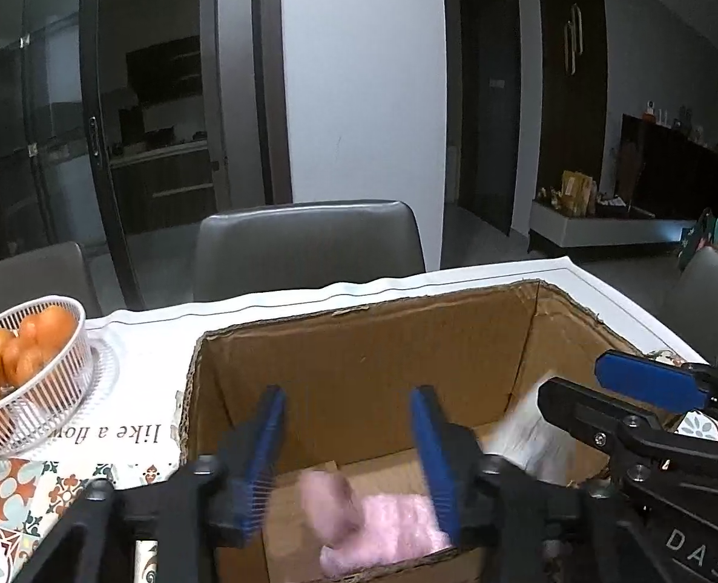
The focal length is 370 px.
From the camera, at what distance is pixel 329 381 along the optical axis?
0.747 feet

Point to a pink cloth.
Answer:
(332, 510)

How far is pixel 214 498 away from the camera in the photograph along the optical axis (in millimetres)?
70

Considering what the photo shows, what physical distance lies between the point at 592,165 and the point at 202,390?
2969mm

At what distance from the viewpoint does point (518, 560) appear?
0.05 meters

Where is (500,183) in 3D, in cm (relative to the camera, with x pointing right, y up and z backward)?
(115.1, 87.7, -277.8)

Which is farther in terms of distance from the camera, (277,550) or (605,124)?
(605,124)

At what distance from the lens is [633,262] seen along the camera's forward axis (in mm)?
2338

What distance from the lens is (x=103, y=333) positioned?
0.45 m

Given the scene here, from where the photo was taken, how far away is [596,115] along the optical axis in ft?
6.84

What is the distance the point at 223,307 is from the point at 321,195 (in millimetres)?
873

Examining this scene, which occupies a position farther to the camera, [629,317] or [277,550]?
[629,317]

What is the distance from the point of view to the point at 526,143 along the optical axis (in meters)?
2.31

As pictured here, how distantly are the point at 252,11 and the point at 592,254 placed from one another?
253.1cm

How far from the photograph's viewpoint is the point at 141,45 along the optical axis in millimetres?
2290

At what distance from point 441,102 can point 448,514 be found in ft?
4.58

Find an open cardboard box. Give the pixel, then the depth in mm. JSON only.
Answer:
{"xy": [353, 325], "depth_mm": 214}

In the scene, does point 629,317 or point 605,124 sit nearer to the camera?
point 629,317

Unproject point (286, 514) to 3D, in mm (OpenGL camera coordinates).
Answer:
(-52, -161, -230)
